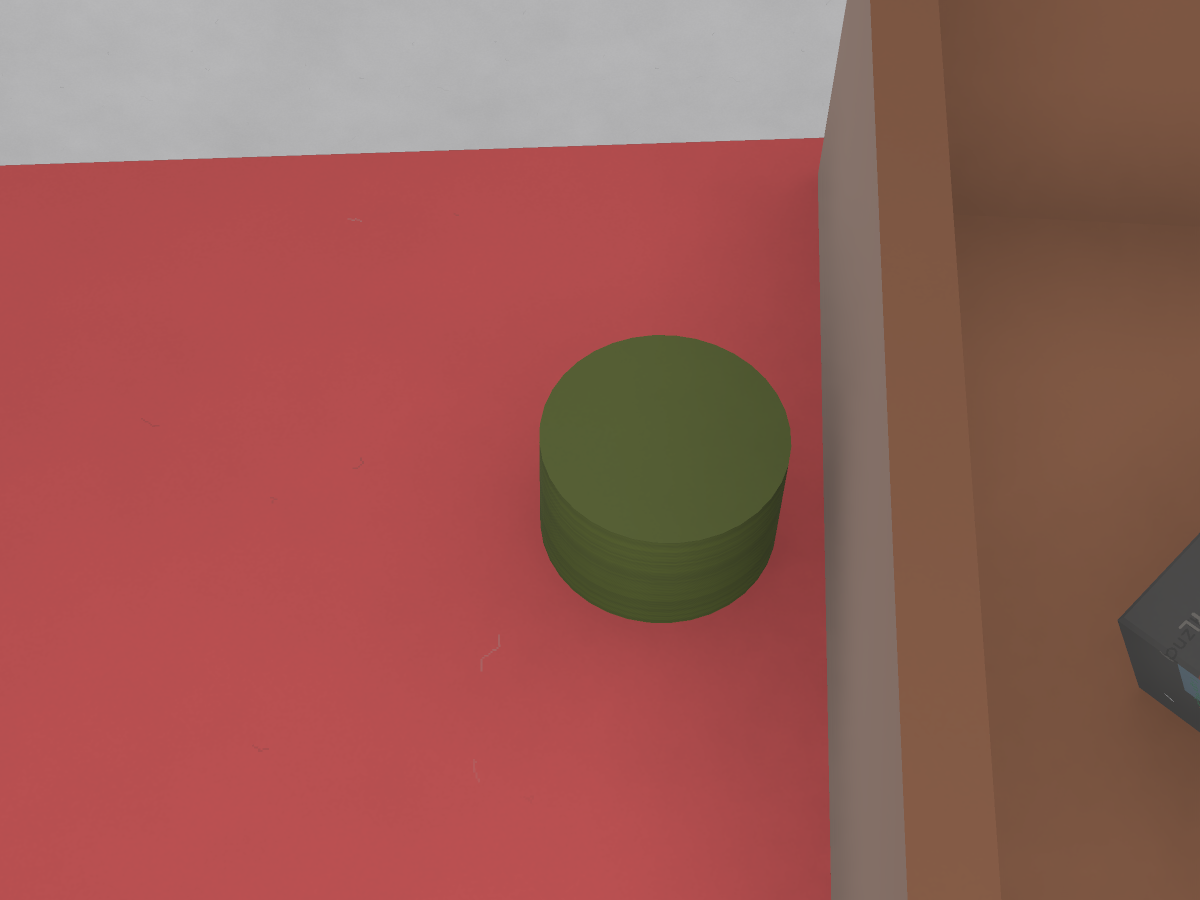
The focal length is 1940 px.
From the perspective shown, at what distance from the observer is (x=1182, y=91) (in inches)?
14.28

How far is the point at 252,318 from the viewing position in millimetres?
380

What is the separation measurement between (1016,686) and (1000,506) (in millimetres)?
37

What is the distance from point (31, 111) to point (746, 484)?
0.645m

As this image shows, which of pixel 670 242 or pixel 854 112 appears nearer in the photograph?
pixel 854 112

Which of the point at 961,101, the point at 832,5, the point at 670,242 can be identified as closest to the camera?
the point at 961,101

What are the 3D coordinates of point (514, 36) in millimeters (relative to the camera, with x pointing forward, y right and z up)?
(864, -38, 185)

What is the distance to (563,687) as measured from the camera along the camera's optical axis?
13.23 inches

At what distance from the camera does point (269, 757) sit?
1.075 ft

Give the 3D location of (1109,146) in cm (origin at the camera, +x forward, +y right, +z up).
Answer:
(37.6, 9.9, 5.9)

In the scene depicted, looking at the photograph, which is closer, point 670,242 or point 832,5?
point 670,242

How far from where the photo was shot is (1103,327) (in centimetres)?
37.9

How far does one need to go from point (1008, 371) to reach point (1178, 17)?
0.072 m

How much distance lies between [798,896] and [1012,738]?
4.7cm

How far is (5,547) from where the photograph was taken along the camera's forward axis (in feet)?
1.147

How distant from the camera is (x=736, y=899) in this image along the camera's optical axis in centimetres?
31.5

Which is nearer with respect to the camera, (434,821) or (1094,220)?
(434,821)

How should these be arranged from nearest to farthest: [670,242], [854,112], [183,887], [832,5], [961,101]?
[183,887] → [854,112] → [961,101] → [670,242] → [832,5]

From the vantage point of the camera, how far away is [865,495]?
0.298 meters

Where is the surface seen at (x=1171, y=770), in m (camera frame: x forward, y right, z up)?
(0.326, 0.096, -0.054)

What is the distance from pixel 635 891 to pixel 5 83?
0.660 metres

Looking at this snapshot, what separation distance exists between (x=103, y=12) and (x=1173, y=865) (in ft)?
2.159

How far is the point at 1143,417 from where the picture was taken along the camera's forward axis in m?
0.367
